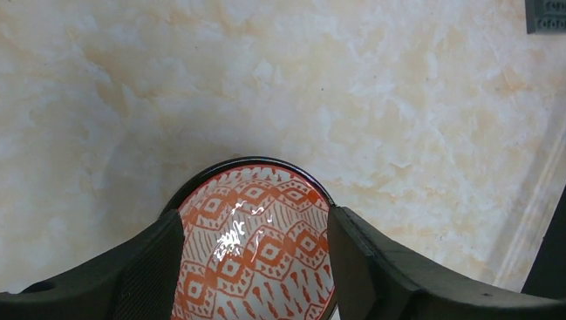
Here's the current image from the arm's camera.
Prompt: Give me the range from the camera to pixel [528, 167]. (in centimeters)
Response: 43.9

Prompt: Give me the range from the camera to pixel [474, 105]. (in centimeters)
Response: 40.0

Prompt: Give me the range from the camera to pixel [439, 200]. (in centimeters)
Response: 37.9

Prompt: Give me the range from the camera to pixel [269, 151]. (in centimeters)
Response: 29.7

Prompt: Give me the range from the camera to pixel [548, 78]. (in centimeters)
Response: 45.5

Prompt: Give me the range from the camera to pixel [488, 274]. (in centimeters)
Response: 41.2

